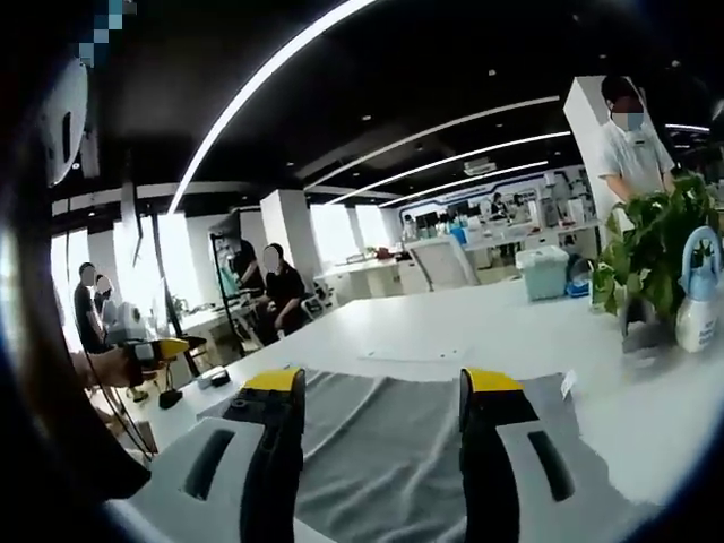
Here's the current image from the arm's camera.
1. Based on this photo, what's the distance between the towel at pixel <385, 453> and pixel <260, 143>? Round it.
12 ft.
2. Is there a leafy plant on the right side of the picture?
Yes, a leafy plant stands on the right.
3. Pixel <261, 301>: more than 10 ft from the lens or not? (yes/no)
No.
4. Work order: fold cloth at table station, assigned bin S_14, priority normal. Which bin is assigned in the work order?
Bin S_14
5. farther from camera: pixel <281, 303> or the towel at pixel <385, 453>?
Pixel <281, 303>.
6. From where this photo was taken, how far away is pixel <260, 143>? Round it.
9 ft.
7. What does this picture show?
It shows a gripper with yellow-tipped jaws over a grey cloth on a white table in a busy open-plan office.
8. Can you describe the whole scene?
A gripper with two yellow-tipped jaws is held over a grey cloth spread on a white table, with a leafy plant and a bottle off to the right. Behind it is a large office or workshop with a dark ceiling, long strip lights, white desks and bright windows. Several people are standing or sitting around the room.
